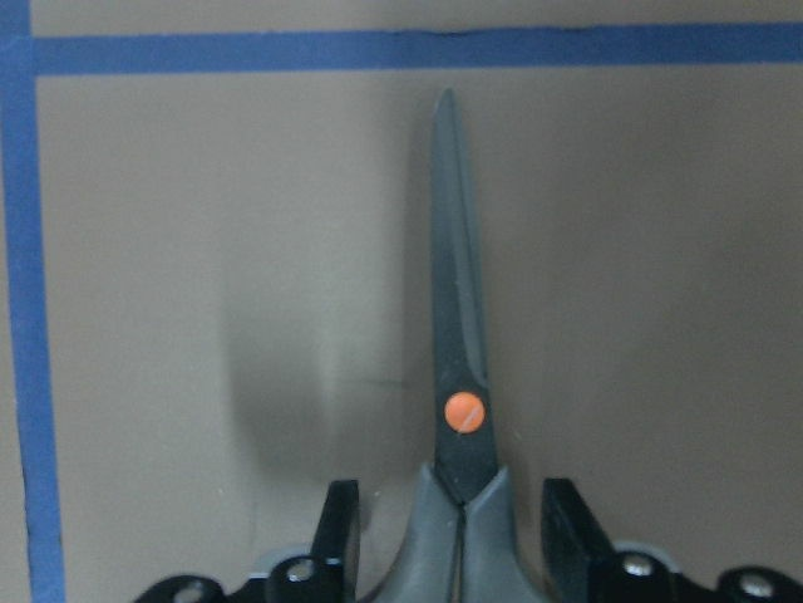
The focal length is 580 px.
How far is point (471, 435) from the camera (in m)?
0.148
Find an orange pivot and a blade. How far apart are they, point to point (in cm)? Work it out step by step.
Orange pivot: at (464, 408), depth: about 14.9 cm
Blade: at (464, 451), depth: about 14.7 cm
Offset across the image: about 1.0 cm
Depth offset = 14.9 - 14.7 = 0.2 cm
Straight-line distance = sqrt(offset across the image^2 + depth offset^2) = sqrt(1.0^2 + 0.2^2) = 1.0 cm
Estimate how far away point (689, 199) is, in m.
0.150
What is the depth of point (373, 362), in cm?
15.7
